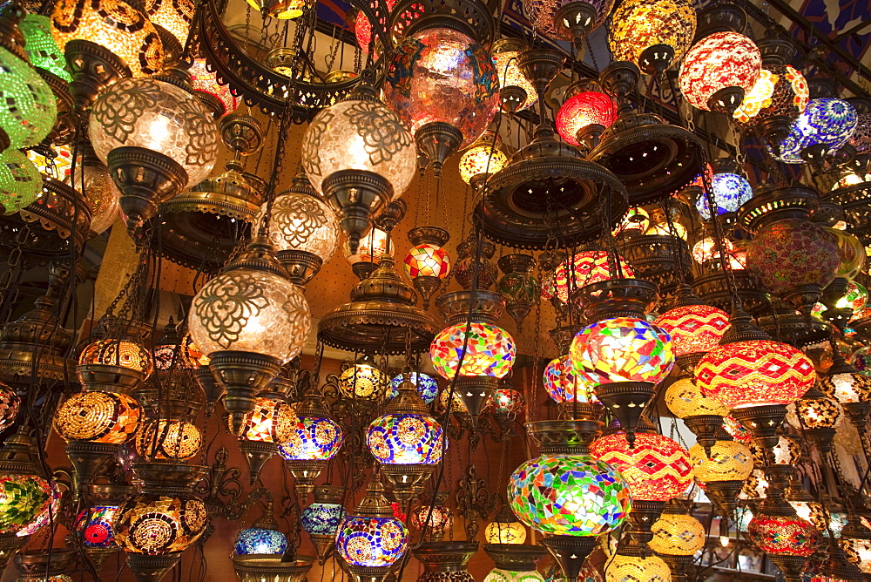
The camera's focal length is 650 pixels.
**Question:** For the log: distance between the red glass globe at (x=754, y=374) and the blue mosaic lamp at (x=406, y=441)? In centimeters, please. No need to be exact. Number only.
**Answer:** 62

**Question:** For the log: distance between the spot at (x=226, y=343) and the spot at (x=544, y=19)? In centimeters, please. No need to be exact. Number only.
**Answer:** 90

**Question:** For the log: distance between the spot at (x=16, y=65) and the spot at (x=594, y=223)? In centimeters, please. No need to be exact. Number only.
**Answer:** 91

